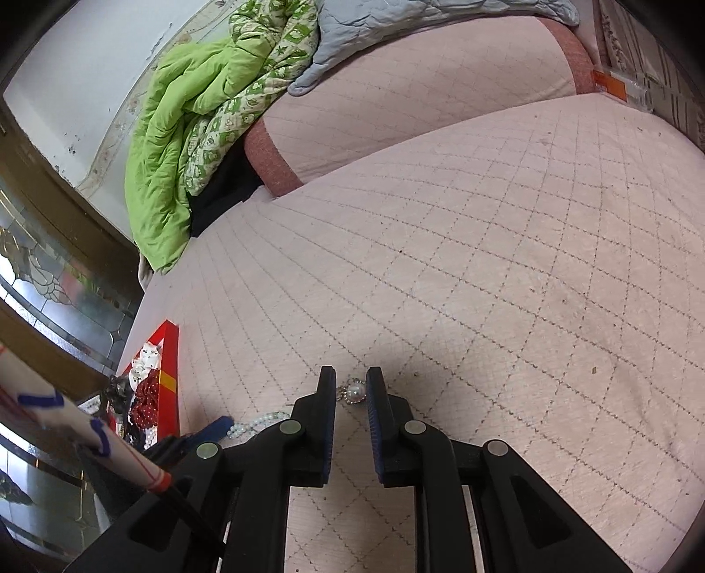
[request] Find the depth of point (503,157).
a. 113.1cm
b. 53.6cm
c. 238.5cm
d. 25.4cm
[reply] d
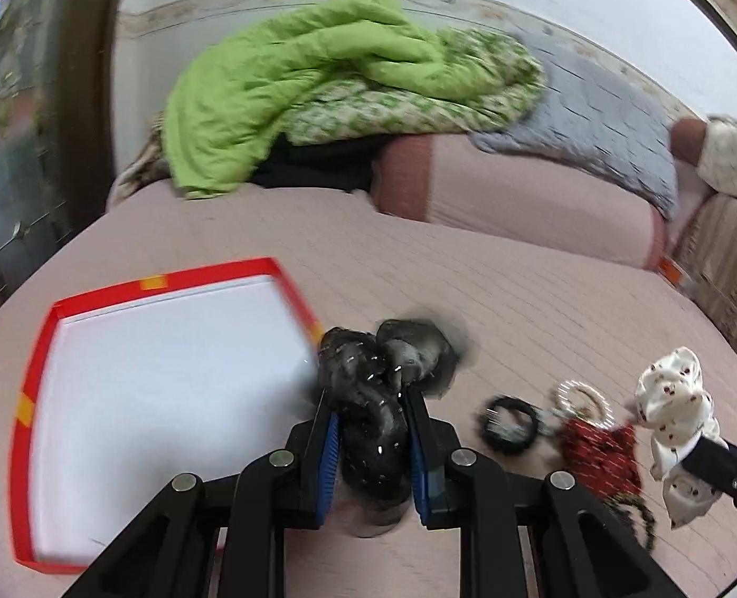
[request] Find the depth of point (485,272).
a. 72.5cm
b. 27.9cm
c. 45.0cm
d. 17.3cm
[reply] c
